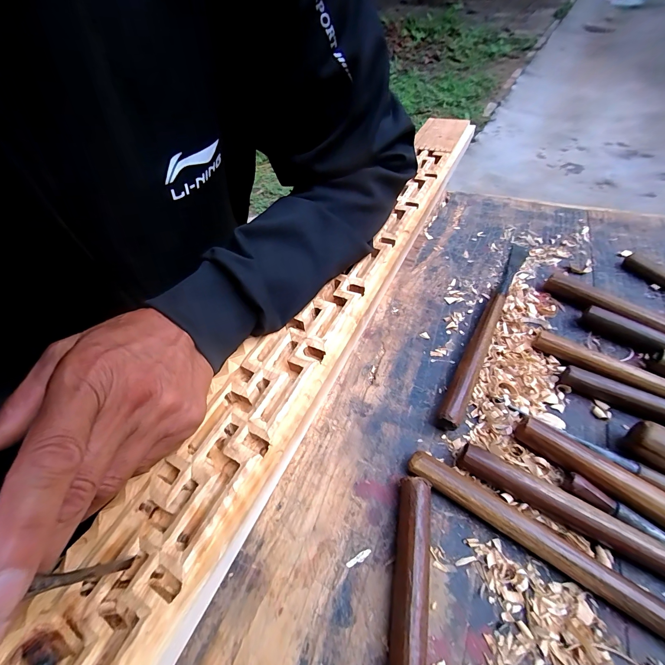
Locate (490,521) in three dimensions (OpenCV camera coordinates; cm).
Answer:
(9.5, 11.4, 18.4)

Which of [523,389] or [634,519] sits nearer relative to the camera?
[634,519]

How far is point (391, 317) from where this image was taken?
0.305 meters

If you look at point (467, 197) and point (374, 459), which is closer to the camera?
point (374, 459)

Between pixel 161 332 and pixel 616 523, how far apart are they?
0.982 ft

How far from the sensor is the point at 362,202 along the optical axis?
27.1 centimetres

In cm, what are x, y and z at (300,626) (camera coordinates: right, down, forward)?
(-1.8, 16.3, 16.8)

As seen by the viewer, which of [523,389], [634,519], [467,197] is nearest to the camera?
[634,519]

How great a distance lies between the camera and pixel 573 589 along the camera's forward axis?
6.69 inches

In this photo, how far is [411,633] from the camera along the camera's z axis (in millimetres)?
150

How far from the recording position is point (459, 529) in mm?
191

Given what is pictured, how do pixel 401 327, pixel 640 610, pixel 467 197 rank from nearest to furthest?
1. pixel 640 610
2. pixel 401 327
3. pixel 467 197

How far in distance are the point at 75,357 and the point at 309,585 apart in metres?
0.182

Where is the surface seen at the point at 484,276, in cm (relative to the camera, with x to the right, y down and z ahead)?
(16.8, -6.1, 33.4)

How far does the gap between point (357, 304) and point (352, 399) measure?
0.289 ft

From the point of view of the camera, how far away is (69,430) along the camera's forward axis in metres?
0.136

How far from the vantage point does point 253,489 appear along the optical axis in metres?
0.192

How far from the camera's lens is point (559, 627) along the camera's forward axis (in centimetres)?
16.0

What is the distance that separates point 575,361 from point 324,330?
211 mm

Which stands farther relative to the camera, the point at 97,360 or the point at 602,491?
the point at 602,491

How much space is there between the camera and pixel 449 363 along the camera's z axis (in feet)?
0.880

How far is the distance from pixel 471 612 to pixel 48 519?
0.691ft

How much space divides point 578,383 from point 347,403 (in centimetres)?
18.2
